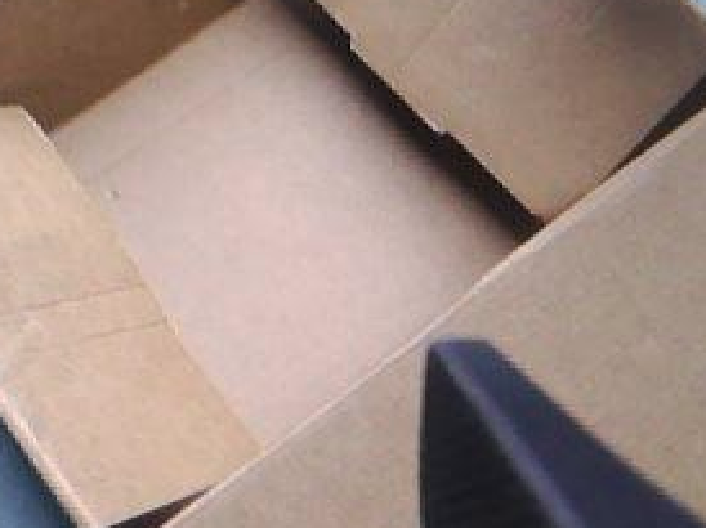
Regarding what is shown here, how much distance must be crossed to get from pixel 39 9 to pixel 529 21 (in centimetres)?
18.2

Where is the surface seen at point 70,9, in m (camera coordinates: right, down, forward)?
(-0.106, -0.096, 0.467)

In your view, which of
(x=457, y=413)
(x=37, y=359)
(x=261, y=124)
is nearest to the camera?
(x=457, y=413)

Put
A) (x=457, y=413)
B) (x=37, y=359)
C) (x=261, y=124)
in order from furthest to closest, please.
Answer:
(x=261, y=124) → (x=37, y=359) → (x=457, y=413)

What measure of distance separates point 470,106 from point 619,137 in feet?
0.197

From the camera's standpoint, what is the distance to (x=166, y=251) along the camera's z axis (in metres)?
0.531

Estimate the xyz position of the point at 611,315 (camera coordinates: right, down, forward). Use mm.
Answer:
(76, 14, 400)

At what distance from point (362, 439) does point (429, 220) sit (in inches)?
7.66

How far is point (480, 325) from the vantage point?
38.9 cm

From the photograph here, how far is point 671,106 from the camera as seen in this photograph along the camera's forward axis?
464 millimetres

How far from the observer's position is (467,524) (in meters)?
0.109

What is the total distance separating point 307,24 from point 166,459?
23.6 cm

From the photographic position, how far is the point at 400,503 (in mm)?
364

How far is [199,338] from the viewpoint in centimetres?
51.7

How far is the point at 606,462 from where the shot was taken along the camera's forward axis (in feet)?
0.324

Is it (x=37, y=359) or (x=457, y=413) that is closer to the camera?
(x=457, y=413)

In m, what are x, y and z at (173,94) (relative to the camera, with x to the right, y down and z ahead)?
(-0.079, -0.075, 0.561)

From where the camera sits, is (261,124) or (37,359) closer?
(37,359)

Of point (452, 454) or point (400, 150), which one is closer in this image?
point (452, 454)

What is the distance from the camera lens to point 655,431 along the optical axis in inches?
15.61

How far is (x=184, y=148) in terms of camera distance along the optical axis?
1.805 feet

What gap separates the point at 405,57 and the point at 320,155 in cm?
6.3

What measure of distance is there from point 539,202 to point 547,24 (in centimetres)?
6.9
